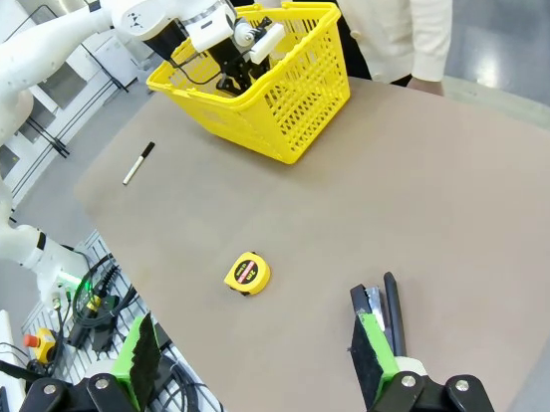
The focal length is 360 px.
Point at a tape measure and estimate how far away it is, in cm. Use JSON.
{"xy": [248, 276], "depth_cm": 51.7}
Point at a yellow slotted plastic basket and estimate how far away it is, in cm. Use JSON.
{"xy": [277, 118], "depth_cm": 53.2}
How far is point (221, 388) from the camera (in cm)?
45.7
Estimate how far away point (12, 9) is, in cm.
295.4
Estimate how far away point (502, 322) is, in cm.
32.4
